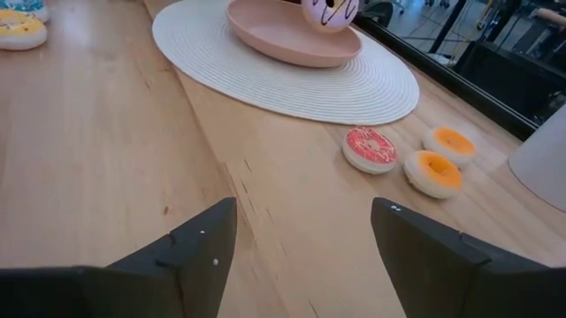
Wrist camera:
Q1. Suppose a depth sensor read the purple donut at column 329, row 13 as exactly as far away as the red-frosted donut at column 368, row 148, and the reading for the red-frosted donut at column 368, row 148 was accurate. Was the reading for the purple donut at column 329, row 13 too low or too high?
A1. too low

Q2. To tow the red-frosted donut at column 368, row 148 toward the nearer side edge of the picture, do you pull it right?
A2. yes

Q3. Using screen coordinates where y increases downward, is the dy needed to move a cursor from the red-frosted donut at column 368, row 148 to the purple donut at column 329, row 13 positive or negative?
A3. negative

